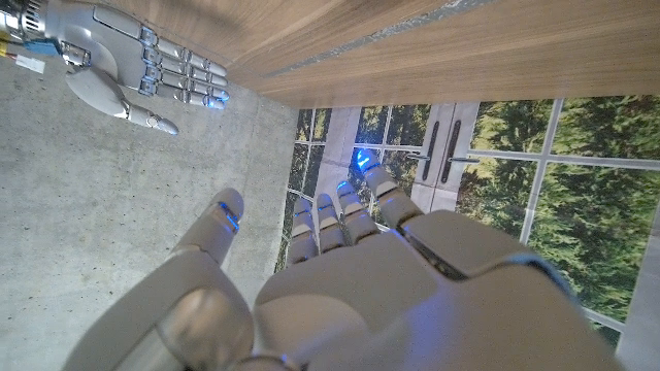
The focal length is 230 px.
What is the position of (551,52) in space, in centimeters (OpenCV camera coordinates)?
(27.5, -15.5, 28.1)

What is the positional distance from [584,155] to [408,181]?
289 millimetres

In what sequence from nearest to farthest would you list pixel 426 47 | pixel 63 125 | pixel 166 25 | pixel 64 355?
pixel 426 47, pixel 166 25, pixel 63 125, pixel 64 355

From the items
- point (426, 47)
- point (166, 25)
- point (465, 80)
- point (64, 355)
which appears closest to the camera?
point (426, 47)

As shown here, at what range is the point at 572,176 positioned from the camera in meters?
0.355

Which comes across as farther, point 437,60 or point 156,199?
point 156,199

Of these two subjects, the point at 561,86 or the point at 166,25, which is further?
the point at 166,25

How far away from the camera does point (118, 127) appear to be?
0.683 metres

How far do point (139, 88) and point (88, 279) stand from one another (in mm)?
710

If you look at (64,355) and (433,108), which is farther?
(64,355)

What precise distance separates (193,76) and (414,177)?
0.487 metres

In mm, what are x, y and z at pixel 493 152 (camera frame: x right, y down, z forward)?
(321, -68, 439)

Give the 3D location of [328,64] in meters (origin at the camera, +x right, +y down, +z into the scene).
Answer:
(0.007, -0.241, 0.479)

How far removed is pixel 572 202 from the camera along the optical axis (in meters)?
0.352

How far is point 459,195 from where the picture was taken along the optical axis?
477 millimetres

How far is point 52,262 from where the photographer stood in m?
0.655

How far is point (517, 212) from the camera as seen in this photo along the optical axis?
0.402 m

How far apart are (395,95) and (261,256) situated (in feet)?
2.785

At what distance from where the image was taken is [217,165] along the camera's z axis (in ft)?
2.862

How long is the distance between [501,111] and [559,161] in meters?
0.123

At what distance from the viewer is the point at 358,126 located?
0.732 meters

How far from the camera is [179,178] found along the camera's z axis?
2.645 ft

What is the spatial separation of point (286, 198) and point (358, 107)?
0.521m
